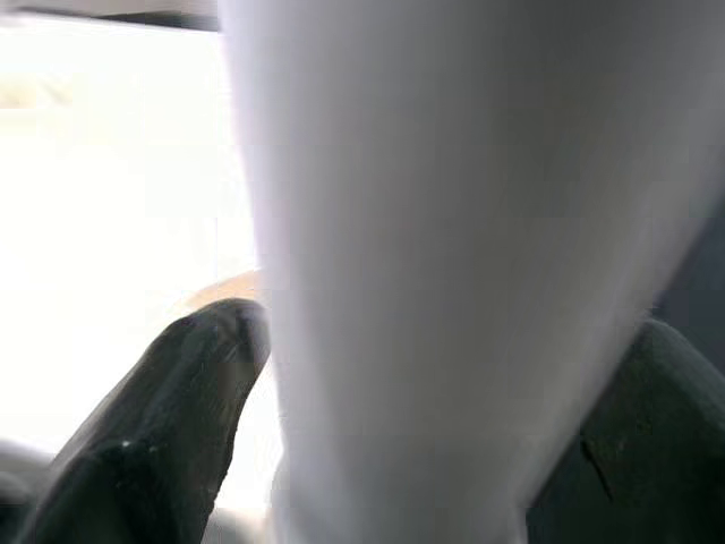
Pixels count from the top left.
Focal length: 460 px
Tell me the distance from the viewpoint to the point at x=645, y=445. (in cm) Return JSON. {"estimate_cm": 6.7}
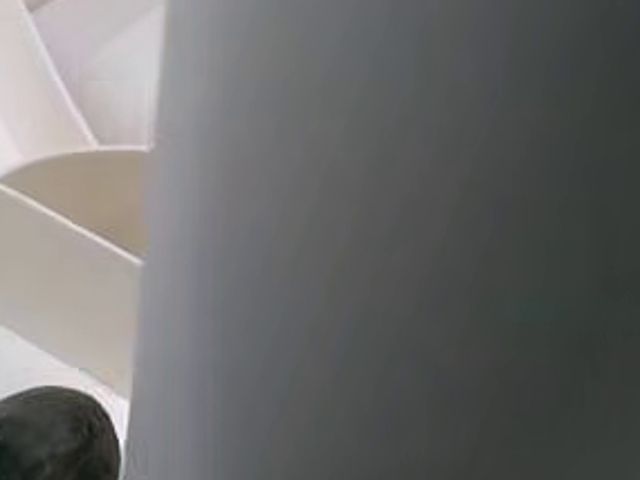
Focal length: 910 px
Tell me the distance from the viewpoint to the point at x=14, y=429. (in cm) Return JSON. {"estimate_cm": 7.0}
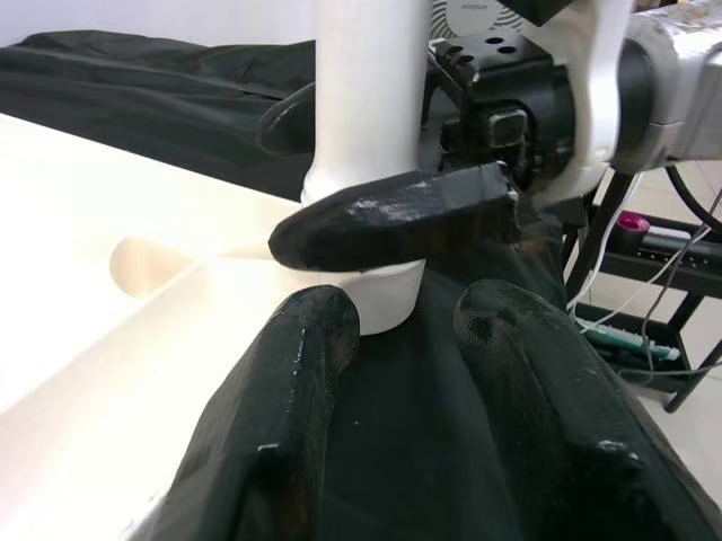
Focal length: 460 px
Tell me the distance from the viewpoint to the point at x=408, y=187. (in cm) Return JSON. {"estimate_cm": 11.9}
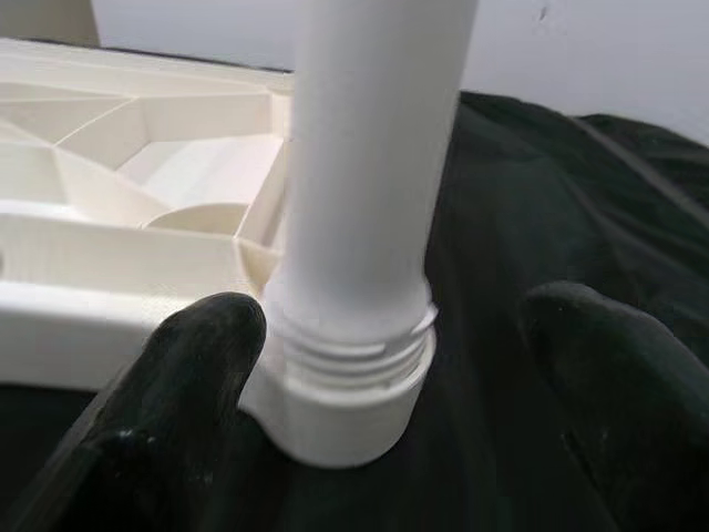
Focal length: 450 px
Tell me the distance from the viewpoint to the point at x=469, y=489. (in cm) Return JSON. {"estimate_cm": 13.9}
